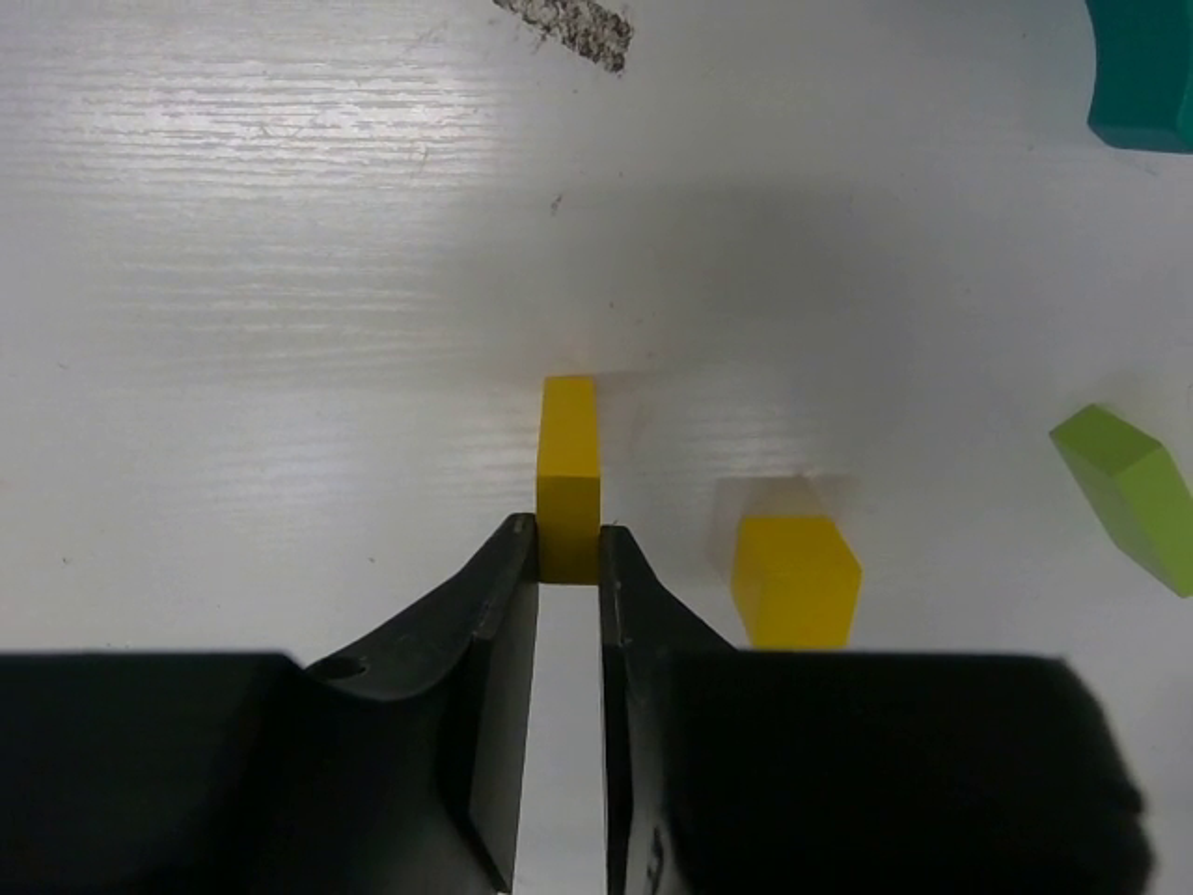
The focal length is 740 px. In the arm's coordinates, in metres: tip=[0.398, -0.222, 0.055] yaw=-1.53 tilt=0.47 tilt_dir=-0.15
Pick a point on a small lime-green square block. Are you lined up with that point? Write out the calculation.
Small lime-green square block: at (1128, 476)
Spot straight below the gripper: (566, 535)
Offset right in the picture ≈ 0.134 m
Offset up in the picture ≈ 0.003 m
Picture right, in the arm's axes = (cos(yaw), sin(yaw)) = (cos(-1.53), sin(-1.53)) = (0.041, -0.999)
Picture up, in the arm's axes = (-sin(yaw), cos(yaw)) = (0.999, 0.041)
Move = offset right × picture right + offset up × picture up = 0.134 × (0.041, -0.999) + 0.003 × (0.999, 0.041) = (0.008, -0.134) m
New position = tip + move = (0.398, -0.222) + (0.008, -0.134) = (0.406, -0.356) m
Length of the move = √(0.008² + (-0.134)²) = 0.134 m
Lined up (within 0.02 m)? 0.134 ≥ 0.02, so no
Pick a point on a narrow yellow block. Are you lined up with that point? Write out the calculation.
Narrow yellow block: at (569, 437)
Spot straight below the gripper: (566, 535)
Offset right in the picture ≈ 0.001 m
Offset up in the picture ≈ 0.019 m
Picture right, in the arm's axes = (cos(yaw), sin(yaw)) = (cos(-1.53), sin(-1.53)) = (0.041, -0.999)
Picture up, in the arm's axes = (-sin(yaw), cos(yaw)) = (0.999, 0.041)
Move = offset right × picture right + offset up × picture up = 0.001 × (0.041, -0.999) + 0.019 × (0.999, 0.041) = (0.019, 0.000) m
New position = tip + move = (0.398, -0.222) + (0.019, 0.000) = (0.417, -0.222) m
Length of the move = √(0.019² + 0.000²) = 0.019 m
Lined up (within 0.02 m)? 0.019 < 0.02, so yes
